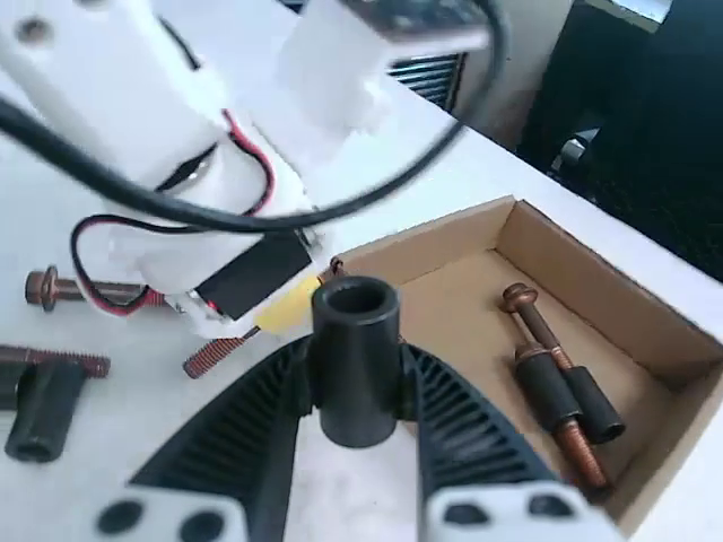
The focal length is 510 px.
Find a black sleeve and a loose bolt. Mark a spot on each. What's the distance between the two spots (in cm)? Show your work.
Black sleeve: at (358, 328), depth ≈ 10.9 cm
Loose bolt: at (68, 289), depth ≈ 22.3 cm
Offset across the image ≈ 12.9 cm
Depth offset = 22.3 - 10.9 = 11.4 cm
Distance = √(offset across the image² + depth offset²) = √(12.9² + 11.4²) = 17.2 cm
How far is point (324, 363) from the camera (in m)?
0.117
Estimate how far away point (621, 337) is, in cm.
29.6
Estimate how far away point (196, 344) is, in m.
0.229
